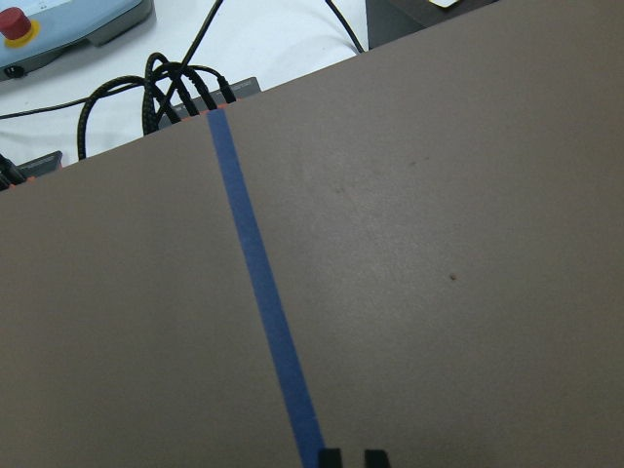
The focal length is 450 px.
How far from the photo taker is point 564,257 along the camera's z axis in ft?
0.606

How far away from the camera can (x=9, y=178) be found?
13.37 inches

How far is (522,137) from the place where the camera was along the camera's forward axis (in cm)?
21.3

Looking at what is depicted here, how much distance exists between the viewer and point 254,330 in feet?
0.629

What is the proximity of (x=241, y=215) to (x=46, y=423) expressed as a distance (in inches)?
4.76

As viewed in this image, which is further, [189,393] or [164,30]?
[164,30]

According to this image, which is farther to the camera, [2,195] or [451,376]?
[2,195]

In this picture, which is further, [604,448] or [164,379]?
[164,379]

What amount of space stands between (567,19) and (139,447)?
293 mm

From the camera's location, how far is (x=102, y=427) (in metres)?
0.184

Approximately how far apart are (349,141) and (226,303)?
3.94 inches

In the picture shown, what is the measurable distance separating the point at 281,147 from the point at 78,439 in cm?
15.9

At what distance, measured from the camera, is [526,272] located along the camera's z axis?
184 mm

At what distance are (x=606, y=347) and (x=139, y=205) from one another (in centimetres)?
21.6

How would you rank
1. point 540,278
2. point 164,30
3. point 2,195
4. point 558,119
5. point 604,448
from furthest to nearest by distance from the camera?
1. point 164,30
2. point 2,195
3. point 558,119
4. point 540,278
5. point 604,448

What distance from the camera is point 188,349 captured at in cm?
19.3

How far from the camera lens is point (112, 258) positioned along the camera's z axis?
219 millimetres

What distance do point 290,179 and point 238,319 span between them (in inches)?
2.87

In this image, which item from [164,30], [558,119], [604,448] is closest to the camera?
[604,448]

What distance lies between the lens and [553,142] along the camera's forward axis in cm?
20.9

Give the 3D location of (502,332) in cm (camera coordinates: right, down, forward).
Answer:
(7.4, 3.9, 17.5)

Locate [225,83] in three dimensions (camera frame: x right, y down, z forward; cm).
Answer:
(-6.5, -11.1, 33.6)

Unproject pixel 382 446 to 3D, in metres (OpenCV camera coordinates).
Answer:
(0.025, 0.078, 0.164)
